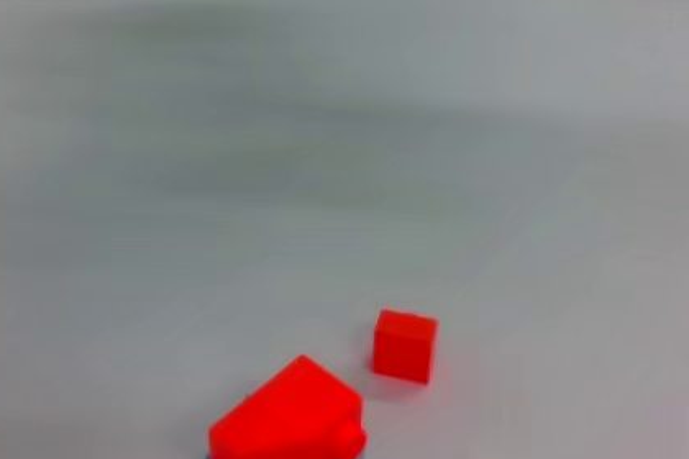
[INFO] breadth of the small red cube (metres): 0.016
